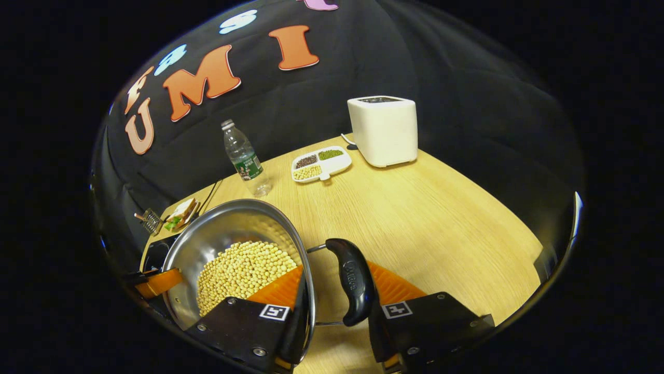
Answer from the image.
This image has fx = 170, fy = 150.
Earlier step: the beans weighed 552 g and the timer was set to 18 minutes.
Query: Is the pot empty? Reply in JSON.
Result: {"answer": "no"}
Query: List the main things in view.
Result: Metal pot, soybeans, bottle, divided tray, white appliance, letters, gripper
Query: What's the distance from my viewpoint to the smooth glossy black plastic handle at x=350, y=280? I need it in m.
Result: 0.091
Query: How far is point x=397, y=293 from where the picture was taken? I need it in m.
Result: 0.077
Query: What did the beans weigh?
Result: The beans weighed 552 g.
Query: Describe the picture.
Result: A gripper holds the black handle of a metal pot of pale yellow beans over a wooden table, with a bottle, a divided tray and a white appliance behind it.
